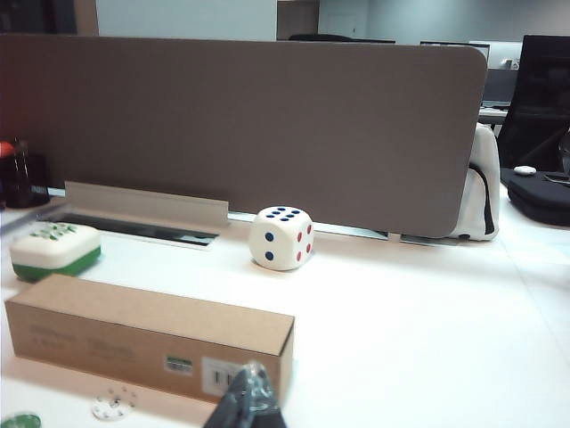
Depth-wise, along the approach, the brown cardboard box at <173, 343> lies in front of the fingers by 192 mm.
For alignment with the brown cardboard box, the direction of travel is left.
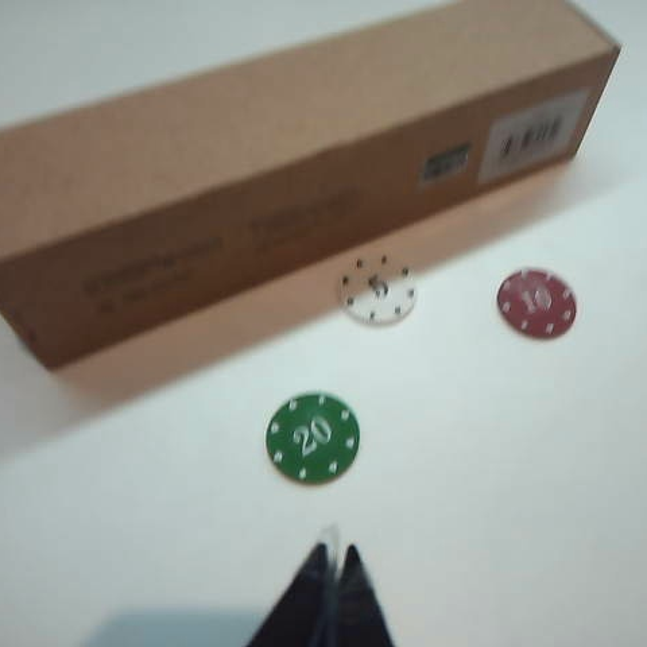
Depth-wise, along the approach, the green chip at <314, 432> lies in front of the fingers by 136 mm.
For alignment with the green chip at <314, 432>, the direction of travel is left.
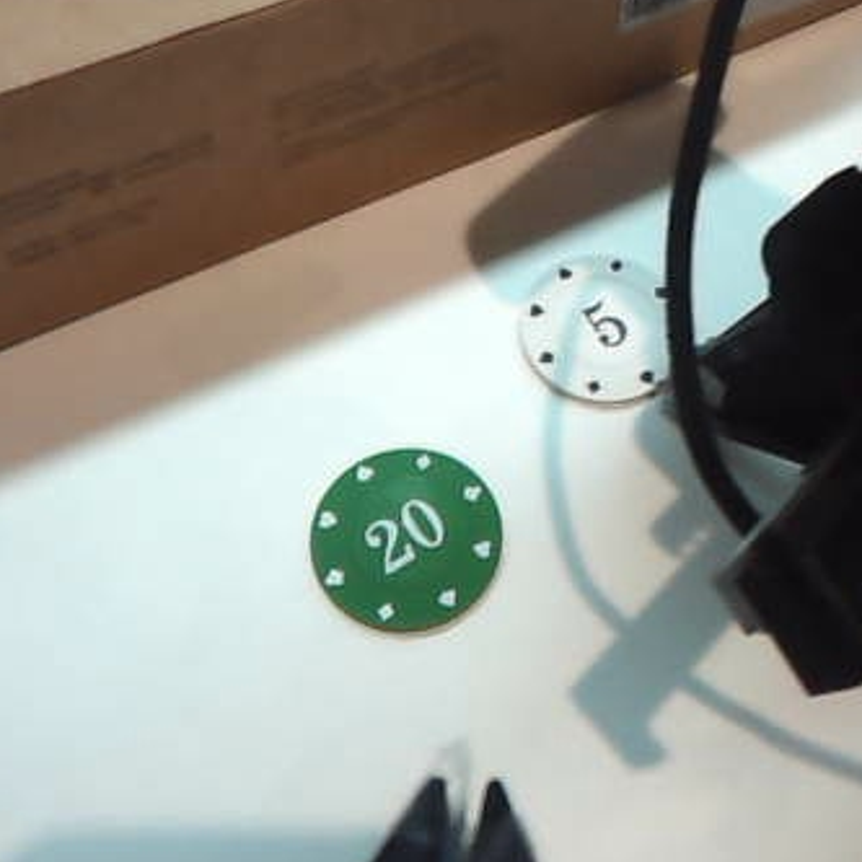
Depth-wise, along the approach, the brown cardboard box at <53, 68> lies in front of the fingers by 137 mm.
For alignment with the green chip at <405, 529>, the direction of travel is left.
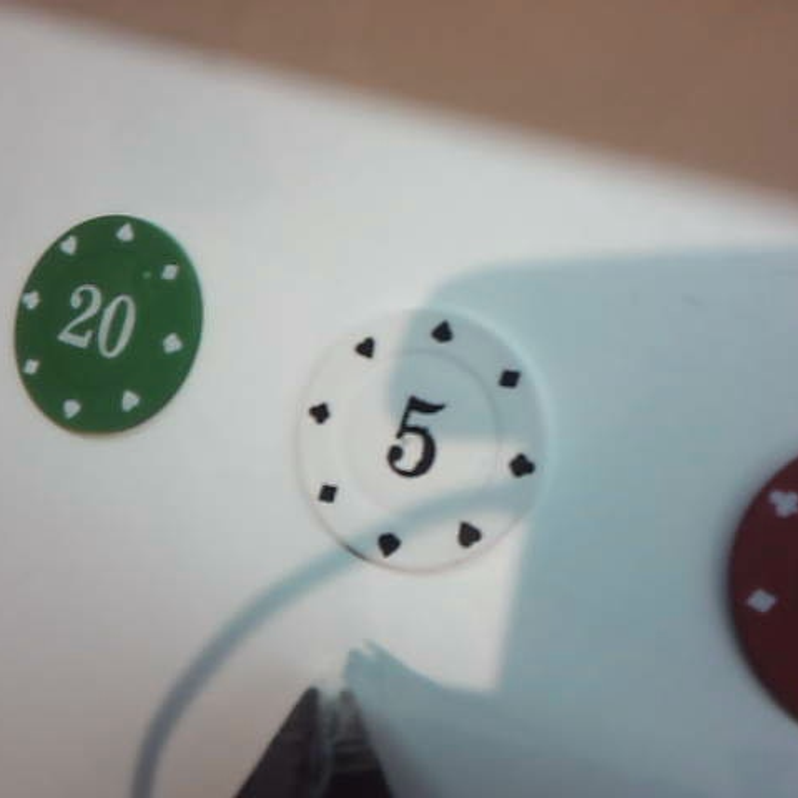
Depth-wise, along the approach, the green chip at <110, 300> lies in front of the fingers by 60 mm.
For alignment with the white chip at <424, 464>, the direction of travel is right.
